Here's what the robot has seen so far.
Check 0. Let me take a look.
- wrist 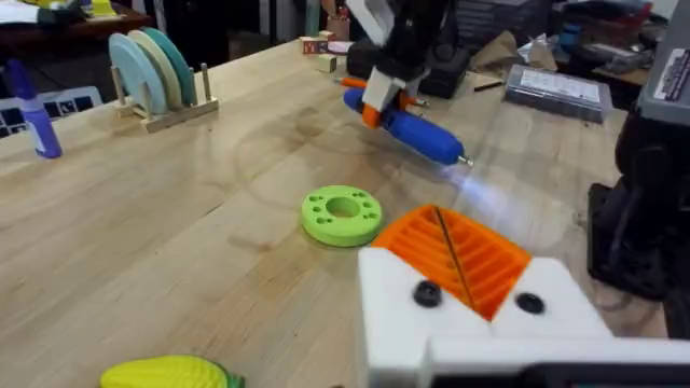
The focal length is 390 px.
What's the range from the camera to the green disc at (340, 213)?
In this image, the depth of the green disc at (340, 213) is roughly 44.7 centimetres.

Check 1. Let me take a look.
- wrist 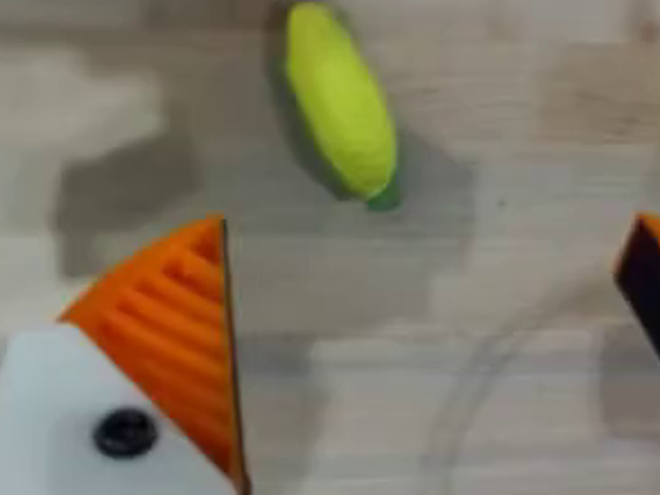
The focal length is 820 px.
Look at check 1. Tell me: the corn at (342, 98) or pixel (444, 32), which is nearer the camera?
Comparing how far the corn at (342, 98) and pixel (444, 32) are from the camera, the nearer is the corn at (342, 98).

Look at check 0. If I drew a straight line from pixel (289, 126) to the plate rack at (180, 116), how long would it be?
Going straight from pixel (289, 126) to the plate rack at (180, 116) covers 16.2 centimetres.

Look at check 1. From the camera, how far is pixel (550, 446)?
The camera's distance to pixel (550, 446) comes out to 42.1 centimetres.

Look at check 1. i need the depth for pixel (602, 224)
The camera's distance to pixel (602, 224) comes out to 41.8 centimetres.

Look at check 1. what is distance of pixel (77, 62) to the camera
The camera's distance to pixel (77, 62) comes out to 34.6 centimetres.

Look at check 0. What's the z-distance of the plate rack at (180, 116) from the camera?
From the lens, the plate rack at (180, 116) is about 58.7 centimetres away.

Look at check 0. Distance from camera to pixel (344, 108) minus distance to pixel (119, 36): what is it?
The difference in camera distance, pixel (344, 108) minus pixel (119, 36), is 17.2 centimetres.

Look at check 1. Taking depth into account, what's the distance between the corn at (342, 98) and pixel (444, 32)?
Taking depth into account, the corn at (342, 98) and pixel (444, 32) are 8.3 centimetres apart.

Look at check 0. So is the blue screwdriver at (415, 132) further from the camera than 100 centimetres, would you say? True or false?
false

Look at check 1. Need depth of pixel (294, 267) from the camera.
From the lens, pixel (294, 267) is about 37.9 centimetres away.

